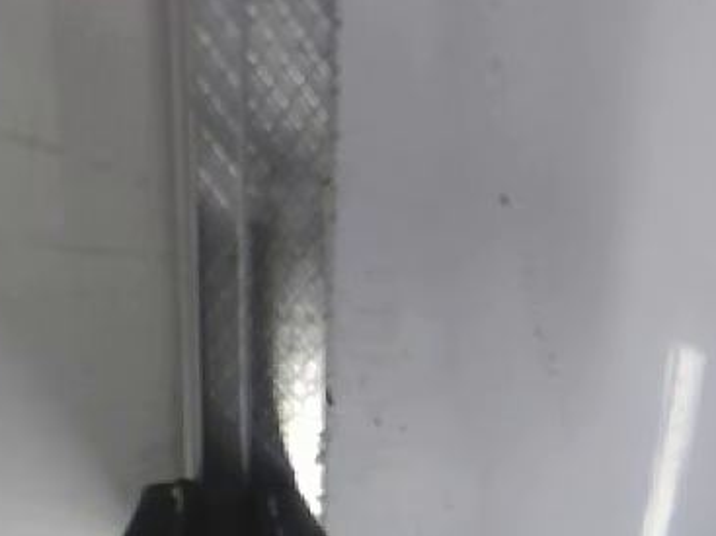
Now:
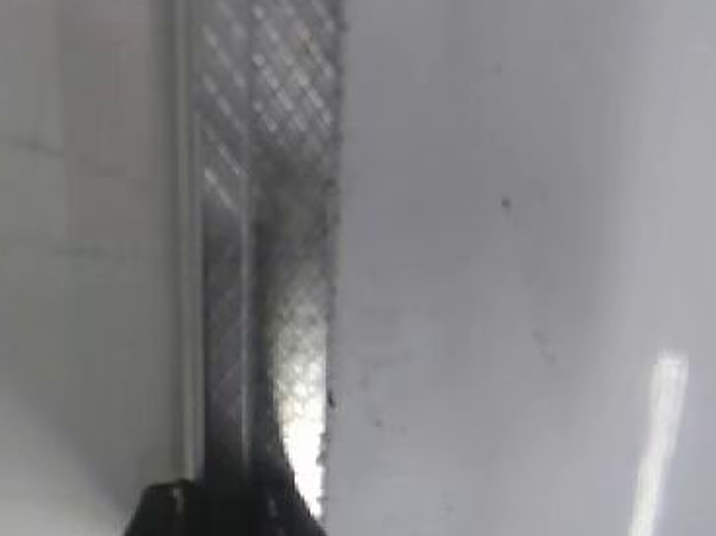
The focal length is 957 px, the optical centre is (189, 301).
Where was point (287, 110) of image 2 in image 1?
[282, 108]
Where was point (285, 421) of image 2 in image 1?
[284, 420]
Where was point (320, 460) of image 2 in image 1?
[320, 459]
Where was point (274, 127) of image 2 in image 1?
[269, 126]
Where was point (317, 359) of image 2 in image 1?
[315, 358]
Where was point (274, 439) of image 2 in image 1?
[273, 438]
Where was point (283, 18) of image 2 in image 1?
[277, 16]
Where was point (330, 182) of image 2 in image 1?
[326, 180]
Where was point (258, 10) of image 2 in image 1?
[251, 9]
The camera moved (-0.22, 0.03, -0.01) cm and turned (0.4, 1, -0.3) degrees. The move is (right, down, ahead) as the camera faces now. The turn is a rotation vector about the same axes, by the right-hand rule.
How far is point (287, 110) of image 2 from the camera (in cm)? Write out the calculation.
Same point in image 1: (282, 108)
Lens distortion: small
With the camera's turn undone = (282, 108) rotated by (-0.4, -1, 0.3) degrees = (266, 116)
Shift in x = 266 - 287 = -21 px
Pixels from centre = 266 - 189 = 77 px
Depth = (focal length * move right - pixels from centre * move ahead) / shift = (957 * (-0.22) - 77 * (-0.01)) / (-21) = (-210.54 - (-0.77)) / (-21) = -209.77 / (-21) = 10.0 cm
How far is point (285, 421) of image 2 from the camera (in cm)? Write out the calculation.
Same point in image 1: (284, 420)
Lens distortion: small
With the camera's turn undone = (284, 420) rotated by (-0.4, -1, 0.3) degrees = (267, 427)
Shift in x = 267 - 285 = -18 px
Pixels from centre = 267 - 189 = 78 px
Depth = (focal length * move right - pixels from centre * move ahead) / shift = (957 * (-0.22) - 78 * (-0.01)) / (-18) = (-210.54 - (-0.78)) / (-18) = -209.76 / (-18) = 11.7 cm
